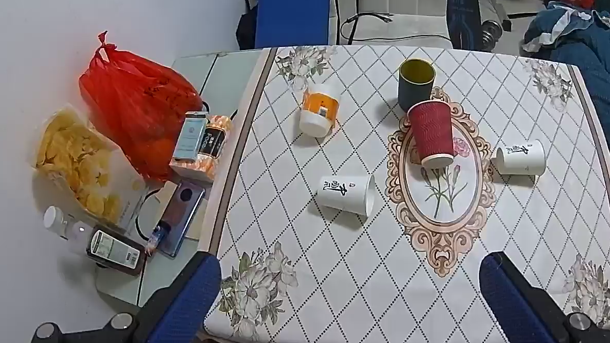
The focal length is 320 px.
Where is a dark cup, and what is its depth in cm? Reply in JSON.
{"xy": [416, 84], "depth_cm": 58.6}
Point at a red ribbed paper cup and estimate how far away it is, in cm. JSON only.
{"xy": [429, 133], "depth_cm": 57.0}
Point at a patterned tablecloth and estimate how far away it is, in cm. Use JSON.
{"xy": [526, 233], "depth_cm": 52.5}
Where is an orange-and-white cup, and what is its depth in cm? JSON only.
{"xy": [319, 112], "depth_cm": 61.3}
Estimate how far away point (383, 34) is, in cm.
127.5
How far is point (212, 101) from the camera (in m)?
0.743
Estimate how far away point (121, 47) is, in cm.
60.7
